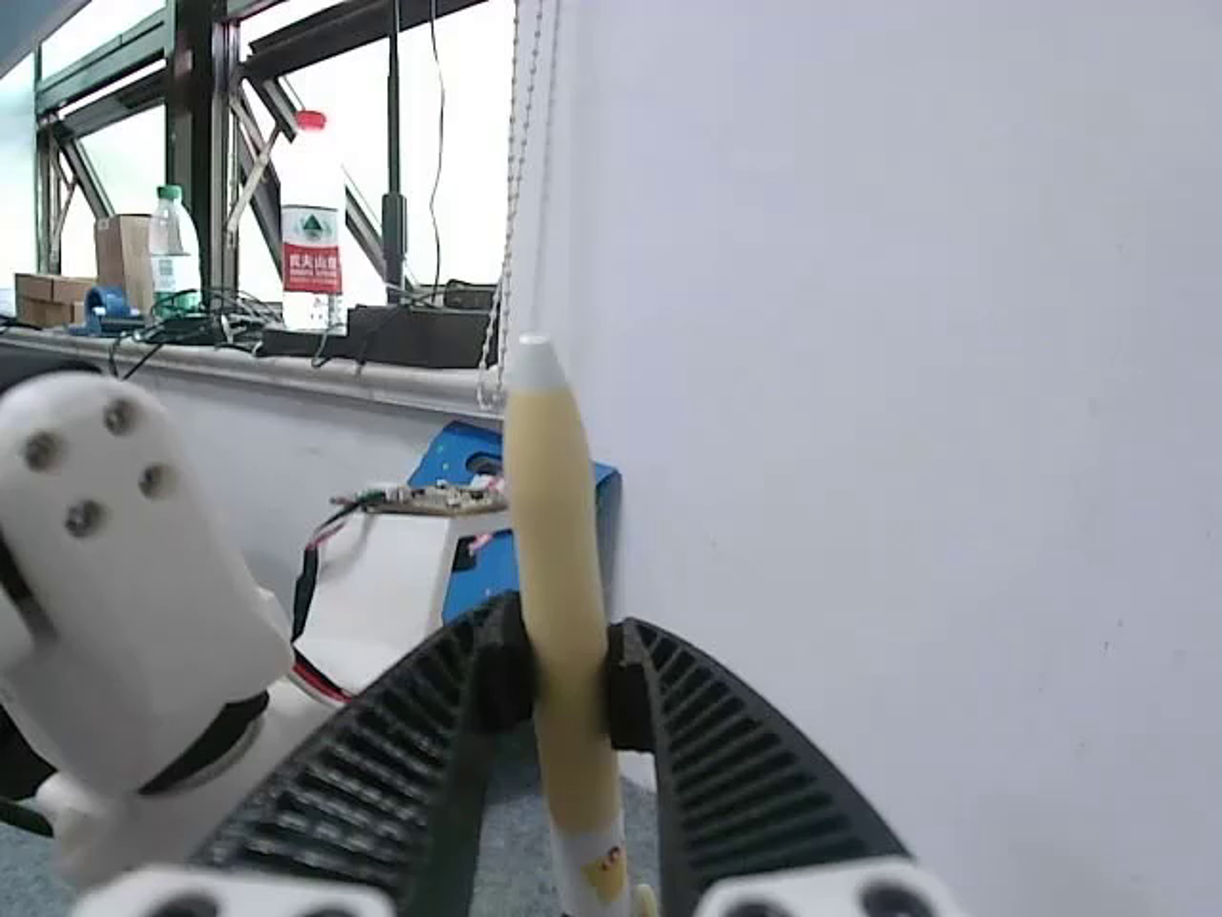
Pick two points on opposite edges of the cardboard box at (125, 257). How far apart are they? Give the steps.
Physical size ≈ 10.3 cm
Edges: (125, 214), (125, 295)
Apparent size = 295 − 214 = 81 px
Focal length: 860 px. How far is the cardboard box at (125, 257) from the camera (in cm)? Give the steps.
Depth = focal length × physical size ÷ apparent size = 860 × 10.3 ÷ 81 = 109.4 cm
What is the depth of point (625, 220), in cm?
57.3
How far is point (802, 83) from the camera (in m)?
0.48
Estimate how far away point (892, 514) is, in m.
0.47
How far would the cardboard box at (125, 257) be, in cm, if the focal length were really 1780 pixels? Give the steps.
Depth = focal length × physical size ÷ apparent size = 1780 × 10.3 ÷ 81 = 226.3 cm
